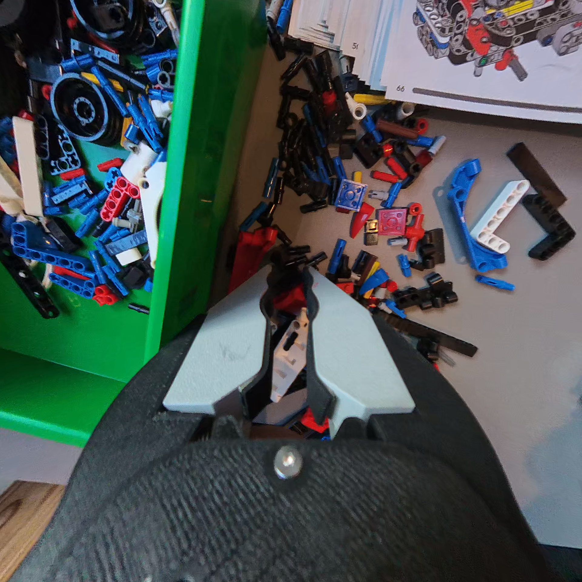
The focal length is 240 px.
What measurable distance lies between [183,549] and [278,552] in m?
0.015

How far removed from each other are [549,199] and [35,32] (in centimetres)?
30.1

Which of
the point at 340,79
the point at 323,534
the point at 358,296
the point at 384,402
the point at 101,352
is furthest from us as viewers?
the point at 101,352

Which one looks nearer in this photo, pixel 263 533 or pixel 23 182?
pixel 263 533

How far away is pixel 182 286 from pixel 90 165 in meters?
0.131

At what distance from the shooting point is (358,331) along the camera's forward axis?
8.7 centimetres

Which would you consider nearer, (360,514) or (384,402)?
(360,514)

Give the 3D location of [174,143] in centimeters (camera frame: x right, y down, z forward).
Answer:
(-2.9, -3.6, 6.0)

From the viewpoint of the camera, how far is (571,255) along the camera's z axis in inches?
6.44

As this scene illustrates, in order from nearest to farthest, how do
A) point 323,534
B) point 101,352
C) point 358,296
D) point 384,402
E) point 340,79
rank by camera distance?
point 323,534 < point 384,402 < point 340,79 < point 358,296 < point 101,352

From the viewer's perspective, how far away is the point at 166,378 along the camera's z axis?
0.071 m

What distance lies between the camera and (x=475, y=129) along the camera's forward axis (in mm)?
142

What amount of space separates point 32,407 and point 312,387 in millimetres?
225

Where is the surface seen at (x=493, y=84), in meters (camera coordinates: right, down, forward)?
(0.098, -0.099, 0.118)

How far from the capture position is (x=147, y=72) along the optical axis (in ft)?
0.426

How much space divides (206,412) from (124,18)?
0.179 meters

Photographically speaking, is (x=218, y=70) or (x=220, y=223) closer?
(x=218, y=70)

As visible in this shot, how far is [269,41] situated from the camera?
0.433 ft

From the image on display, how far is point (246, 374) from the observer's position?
71 mm

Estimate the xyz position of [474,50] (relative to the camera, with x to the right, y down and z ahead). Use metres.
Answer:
(0.087, -0.114, 0.116)

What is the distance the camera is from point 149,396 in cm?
6.6

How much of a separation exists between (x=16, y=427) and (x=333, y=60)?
0.309 meters

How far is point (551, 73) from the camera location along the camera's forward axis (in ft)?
0.379
